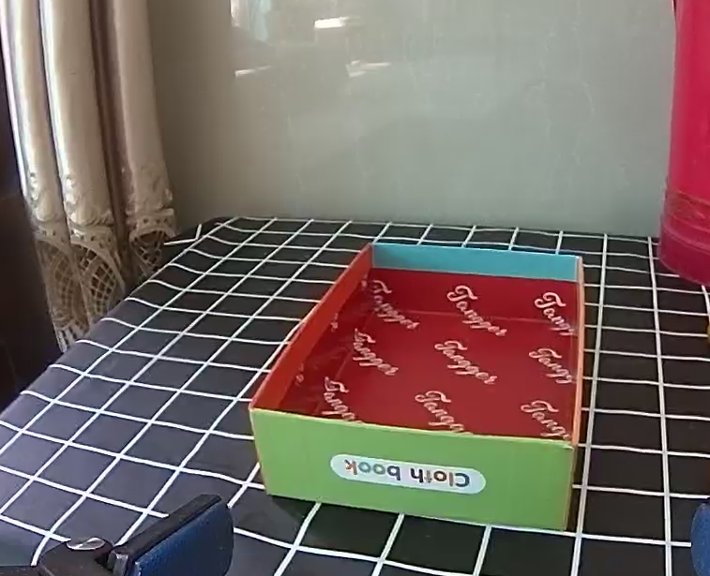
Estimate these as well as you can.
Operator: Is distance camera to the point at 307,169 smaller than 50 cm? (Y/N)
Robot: N.
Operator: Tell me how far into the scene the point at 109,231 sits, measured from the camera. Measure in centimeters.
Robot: Roughly 76.2 cm.
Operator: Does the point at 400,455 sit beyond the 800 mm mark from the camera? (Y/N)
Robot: N.
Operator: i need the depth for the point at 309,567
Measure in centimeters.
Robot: Roughly 31.9 cm.
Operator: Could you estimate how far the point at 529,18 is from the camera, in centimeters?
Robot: Roughly 65.9 cm.
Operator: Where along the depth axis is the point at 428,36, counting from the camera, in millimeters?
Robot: Roughly 701 mm.
